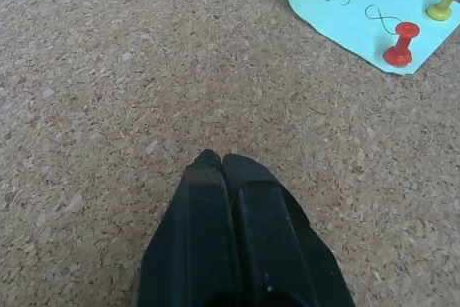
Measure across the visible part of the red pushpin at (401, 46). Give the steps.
True size ≈ 1.4 cm
Endpoints: (395, 66), (409, 22)
Size in pixels = sqrt((409 - 395)^2 + (66 - 22)^2) = 46 px
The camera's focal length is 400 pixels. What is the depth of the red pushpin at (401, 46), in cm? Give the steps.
Depth = focal length * true size / size in pixels = 400 * 1.4 / 46 = 12.2 cm
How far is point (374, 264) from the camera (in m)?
0.09
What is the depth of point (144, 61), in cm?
12.8
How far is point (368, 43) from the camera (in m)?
0.14
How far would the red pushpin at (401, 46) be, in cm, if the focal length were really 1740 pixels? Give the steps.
Depth = focal length * true size / size in pixels = 1740 * 1.4 / 46 = 53.0 cm
